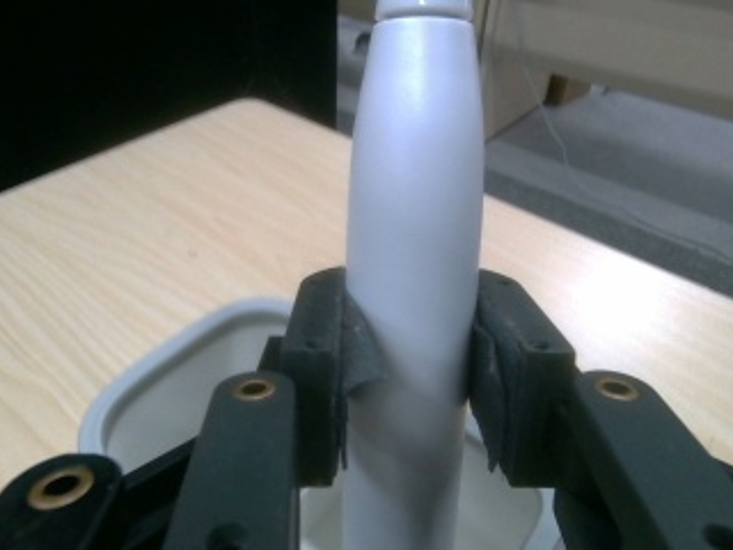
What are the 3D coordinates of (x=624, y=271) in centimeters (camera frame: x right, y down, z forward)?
(17.9, -0.2, 34.8)

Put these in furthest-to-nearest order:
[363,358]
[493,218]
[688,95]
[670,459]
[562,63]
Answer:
1. [562,63]
2. [688,95]
3. [493,218]
4. [363,358]
5. [670,459]

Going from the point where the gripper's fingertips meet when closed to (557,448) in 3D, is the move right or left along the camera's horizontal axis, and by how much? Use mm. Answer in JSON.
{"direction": "right", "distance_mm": 22}

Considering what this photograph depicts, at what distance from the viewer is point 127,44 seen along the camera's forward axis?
3.075 feet

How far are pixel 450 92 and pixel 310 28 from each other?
1448 mm

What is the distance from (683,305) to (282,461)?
0.344 m

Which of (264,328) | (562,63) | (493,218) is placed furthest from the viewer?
(562,63)

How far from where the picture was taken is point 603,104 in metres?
2.092

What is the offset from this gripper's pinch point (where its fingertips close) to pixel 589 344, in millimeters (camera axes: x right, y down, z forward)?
(127, 35, 187)

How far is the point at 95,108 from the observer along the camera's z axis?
3.111 feet

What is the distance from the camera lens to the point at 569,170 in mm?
1710

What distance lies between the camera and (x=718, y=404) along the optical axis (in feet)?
0.890

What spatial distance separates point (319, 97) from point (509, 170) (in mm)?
684

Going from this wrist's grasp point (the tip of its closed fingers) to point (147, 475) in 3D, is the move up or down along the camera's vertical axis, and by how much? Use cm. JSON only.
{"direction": "down", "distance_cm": 2.0}

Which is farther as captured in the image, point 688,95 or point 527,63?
point 527,63

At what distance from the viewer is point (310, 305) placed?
0.291 feet

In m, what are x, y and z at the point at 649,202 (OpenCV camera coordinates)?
(0.896, -0.229, 1.585)

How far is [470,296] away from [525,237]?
0.302 m

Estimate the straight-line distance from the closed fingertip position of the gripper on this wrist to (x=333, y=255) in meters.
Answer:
0.242

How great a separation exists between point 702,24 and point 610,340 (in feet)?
4.309

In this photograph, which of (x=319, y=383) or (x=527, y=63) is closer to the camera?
(x=319, y=383)

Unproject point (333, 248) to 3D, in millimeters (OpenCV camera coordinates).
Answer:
(-24, -19, 357)

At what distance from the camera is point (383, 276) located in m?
0.087

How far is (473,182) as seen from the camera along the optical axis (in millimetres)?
86

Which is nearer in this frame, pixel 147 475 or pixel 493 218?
pixel 147 475

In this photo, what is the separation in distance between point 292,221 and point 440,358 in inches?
11.94

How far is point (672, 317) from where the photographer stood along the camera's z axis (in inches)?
12.52
